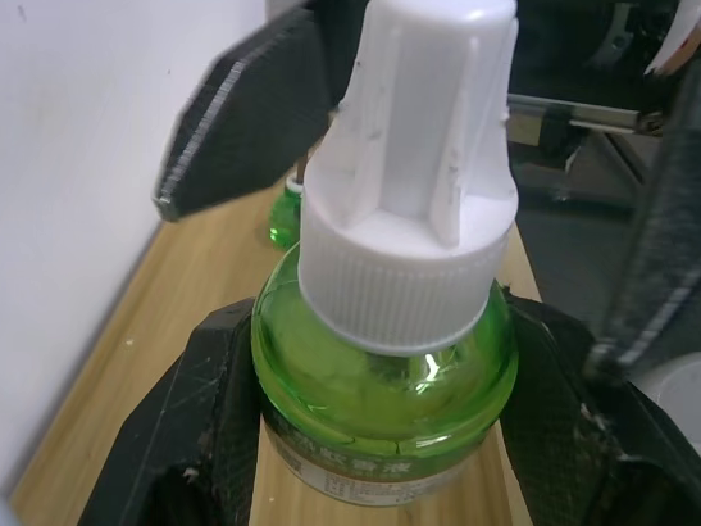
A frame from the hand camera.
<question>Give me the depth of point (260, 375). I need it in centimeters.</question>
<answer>7.3 cm</answer>
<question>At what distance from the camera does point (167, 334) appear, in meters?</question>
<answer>0.315 m</answer>
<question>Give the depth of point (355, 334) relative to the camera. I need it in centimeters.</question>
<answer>6.3 cm</answer>
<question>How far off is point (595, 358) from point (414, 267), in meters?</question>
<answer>0.026 m</answer>
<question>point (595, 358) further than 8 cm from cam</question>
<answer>no</answer>
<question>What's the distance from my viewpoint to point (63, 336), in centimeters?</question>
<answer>29.0 cm</answer>
